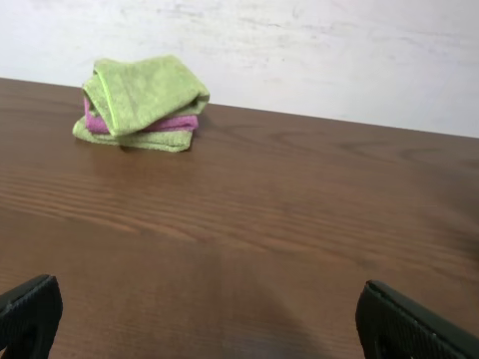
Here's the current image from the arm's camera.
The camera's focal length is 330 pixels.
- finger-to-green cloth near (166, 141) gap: 380 mm
